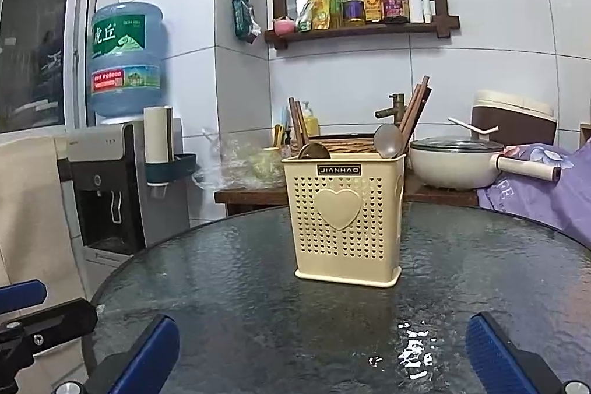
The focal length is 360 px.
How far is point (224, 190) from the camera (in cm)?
112.1
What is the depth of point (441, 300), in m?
0.388
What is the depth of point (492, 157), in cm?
87.0
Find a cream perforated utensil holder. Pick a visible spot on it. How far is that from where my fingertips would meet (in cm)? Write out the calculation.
Where the fingertips would meet: at (323, 311), depth ≈ 12.9 cm
Cream perforated utensil holder: at (344, 200), depth ≈ 41.7 cm
Forward = object depth − fingertip depth = 41.7 − 12.9 = 28.8 cm
Right of the fingertips ≈ 2.7 cm
Down from the fingertips ≈ -5.0 cm
Total distance = √(forward² + right² + down²) = √(28.8² + 2.7² + (-5.0)²) = 29.4 cm
